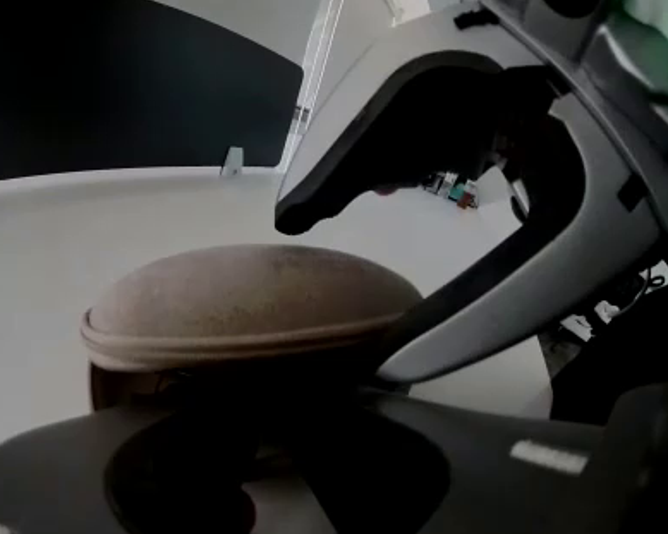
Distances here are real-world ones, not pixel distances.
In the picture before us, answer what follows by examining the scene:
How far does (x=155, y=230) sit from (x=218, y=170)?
0.282 metres

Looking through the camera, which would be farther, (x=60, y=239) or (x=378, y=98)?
(x=60, y=239)

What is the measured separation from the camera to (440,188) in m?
1.717

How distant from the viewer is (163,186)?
1.077ft

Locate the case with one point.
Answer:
(253, 296)

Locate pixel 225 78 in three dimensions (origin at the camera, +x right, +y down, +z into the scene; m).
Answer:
(-0.169, -0.322, 0.348)

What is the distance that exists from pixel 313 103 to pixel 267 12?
1.489ft

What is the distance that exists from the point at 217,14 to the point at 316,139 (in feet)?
2.250

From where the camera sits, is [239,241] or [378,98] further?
[239,241]

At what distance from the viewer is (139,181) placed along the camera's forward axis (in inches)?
12.39

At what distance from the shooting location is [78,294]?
128mm

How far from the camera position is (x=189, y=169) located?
403 millimetres

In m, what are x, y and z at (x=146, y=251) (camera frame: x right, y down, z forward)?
(-0.170, -0.013, 0.197)

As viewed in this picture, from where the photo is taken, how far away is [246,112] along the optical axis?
429mm

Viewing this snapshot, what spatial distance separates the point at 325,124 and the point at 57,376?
0.586 ft

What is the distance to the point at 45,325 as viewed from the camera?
9.8cm

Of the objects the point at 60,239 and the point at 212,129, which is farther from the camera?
the point at 212,129

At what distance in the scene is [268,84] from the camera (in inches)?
17.13
